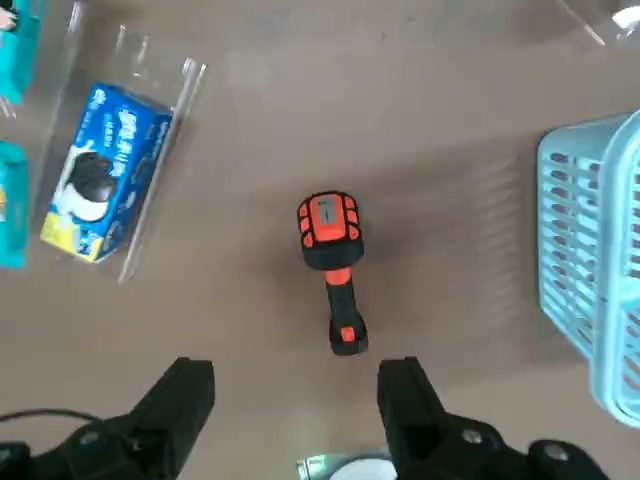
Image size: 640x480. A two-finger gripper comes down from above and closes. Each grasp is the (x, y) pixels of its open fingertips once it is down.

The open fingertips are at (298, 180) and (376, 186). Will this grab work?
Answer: No

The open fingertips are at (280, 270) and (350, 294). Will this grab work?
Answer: No

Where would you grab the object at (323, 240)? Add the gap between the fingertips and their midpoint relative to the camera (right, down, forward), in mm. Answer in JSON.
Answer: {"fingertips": [[294, 238], [369, 233]], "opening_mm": 85, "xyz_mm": [10, -10, 440]}

